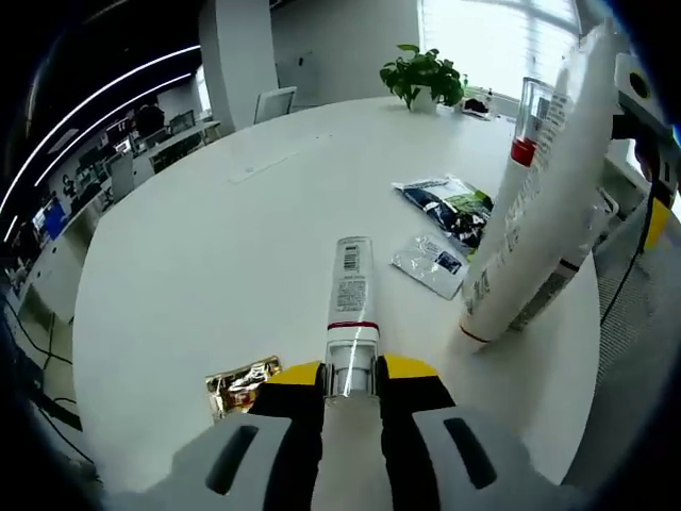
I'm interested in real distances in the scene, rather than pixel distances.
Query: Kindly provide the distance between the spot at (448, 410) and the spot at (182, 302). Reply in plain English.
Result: The spot at (448, 410) and the spot at (182, 302) are 237 millimeters apart.
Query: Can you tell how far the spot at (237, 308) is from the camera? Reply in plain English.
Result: The spot at (237, 308) appears at a camera distance of 177 millimeters.
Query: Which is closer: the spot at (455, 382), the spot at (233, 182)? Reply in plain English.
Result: Looking at the spot at (455, 382) and the spot at (233, 182), what sits nearer the lens is the spot at (455, 382).
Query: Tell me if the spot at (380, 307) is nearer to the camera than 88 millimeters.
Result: no
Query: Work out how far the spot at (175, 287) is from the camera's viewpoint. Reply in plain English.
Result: Relative to the camera, the spot at (175, 287) sits at a depth of 196 millimeters.
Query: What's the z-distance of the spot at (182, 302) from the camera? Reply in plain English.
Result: Along the camera's viewing axis, the spot at (182, 302) is 182 millimeters out.
